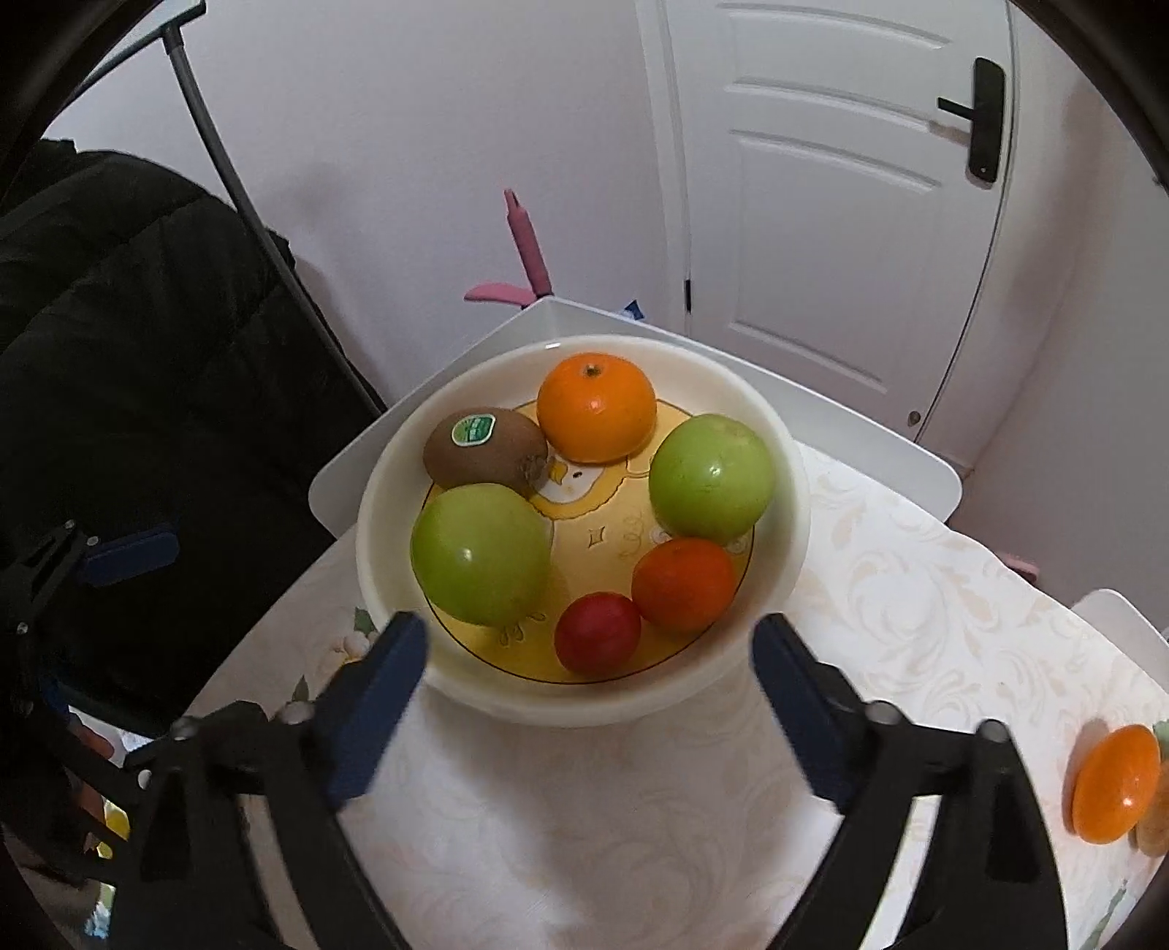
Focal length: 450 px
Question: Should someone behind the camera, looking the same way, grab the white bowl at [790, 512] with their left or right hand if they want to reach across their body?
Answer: Left.

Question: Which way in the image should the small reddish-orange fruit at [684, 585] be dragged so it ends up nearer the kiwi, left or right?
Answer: Left.

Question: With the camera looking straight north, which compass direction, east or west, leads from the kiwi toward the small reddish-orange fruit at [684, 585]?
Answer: East.

